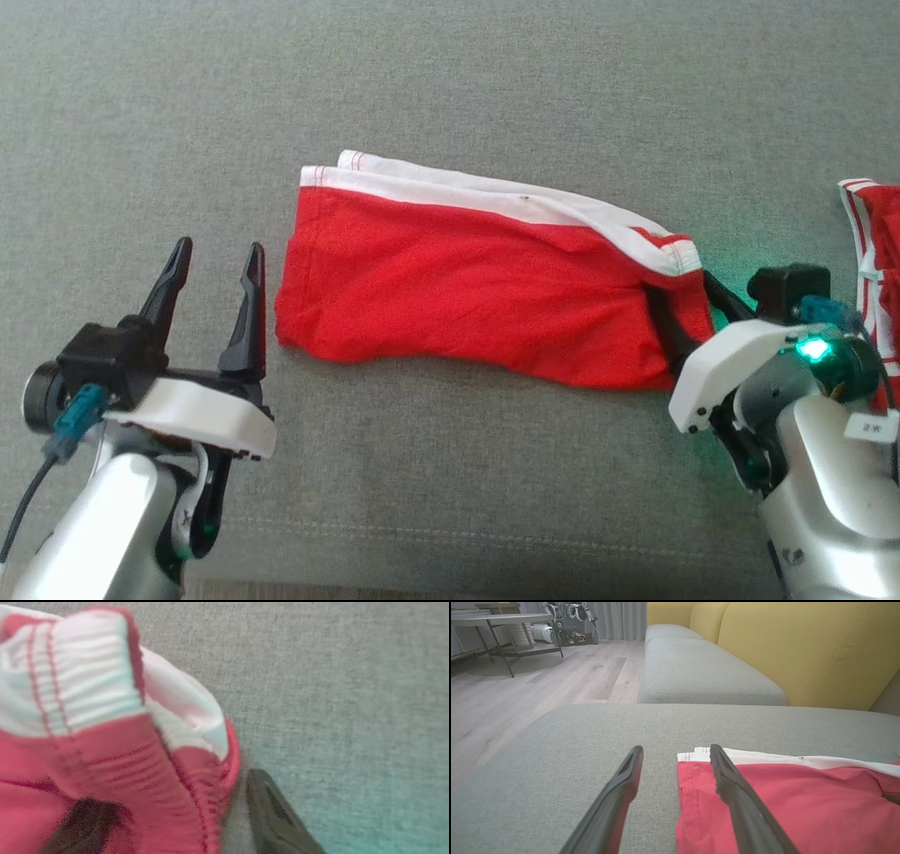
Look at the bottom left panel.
At what distance from the camera does the point at (x=394, y=639) appear?
Close to 118 millimetres.
How much farther from the viewer is the cushion at (x=390, y=617) than the point at (x=28, y=772)?
The gap is 35 millimetres.
Find out if the point at (x=53, y=822) is farther than 140 millimetres from the camera
Write 1 for yes and 0 for no.
0
depth check: the point at (x=301, y=719) vs the point at (x=141, y=615), which is farther
The point at (x=141, y=615) is further away.
What is the Euclidean distance between the point at (x=297, y=851) and the cushion at (x=390, y=617)?
Straight line: 88 millimetres.
Looking at this photo, is the point at (x=321, y=635) or the point at (x=297, y=851) farther from where the picture was taken?
It's the point at (x=321, y=635).
How much is the distance from the point at (x=28, y=772) to the point at (x=321, y=635)?
It's about 103 millimetres.
